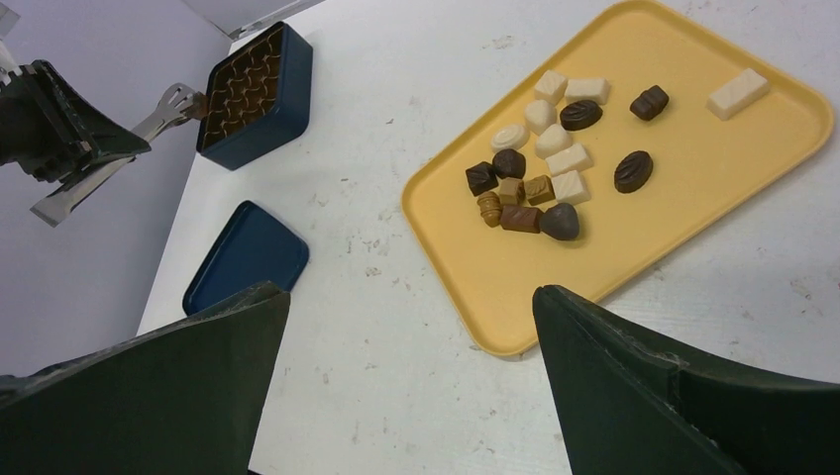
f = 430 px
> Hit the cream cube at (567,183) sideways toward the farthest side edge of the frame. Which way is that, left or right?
Left.
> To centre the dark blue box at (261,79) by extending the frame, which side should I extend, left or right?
Left.
